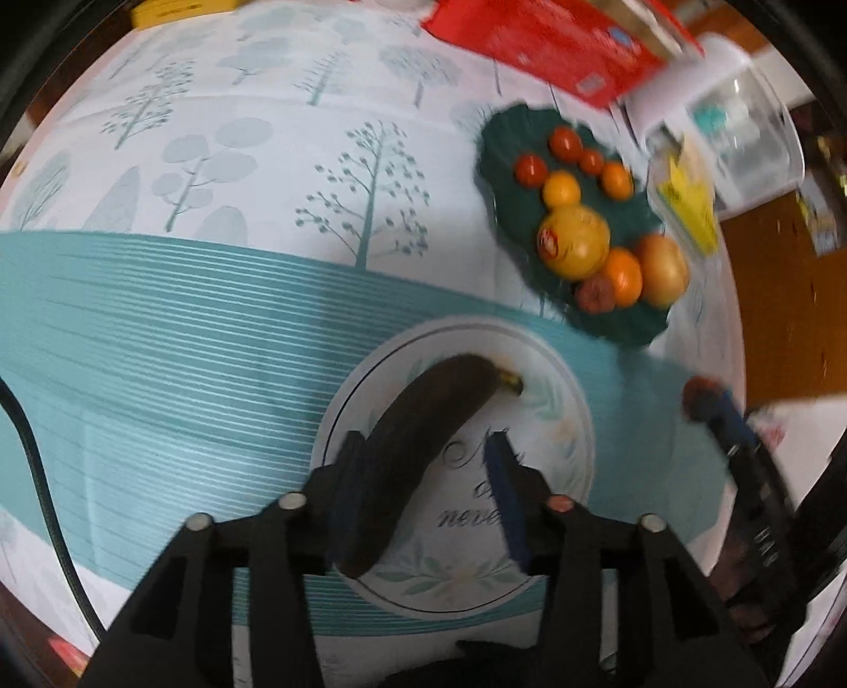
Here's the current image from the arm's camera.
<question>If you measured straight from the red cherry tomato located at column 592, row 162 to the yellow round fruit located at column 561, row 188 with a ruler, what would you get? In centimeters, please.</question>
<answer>9.6 cm</answer>
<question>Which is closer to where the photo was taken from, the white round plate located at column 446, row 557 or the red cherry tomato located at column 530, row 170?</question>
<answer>The white round plate</answer>
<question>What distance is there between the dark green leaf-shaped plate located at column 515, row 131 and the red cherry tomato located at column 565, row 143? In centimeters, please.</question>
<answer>5.2 cm</answer>
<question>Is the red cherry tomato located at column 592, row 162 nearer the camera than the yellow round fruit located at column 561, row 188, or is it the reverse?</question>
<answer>The yellow round fruit</answer>
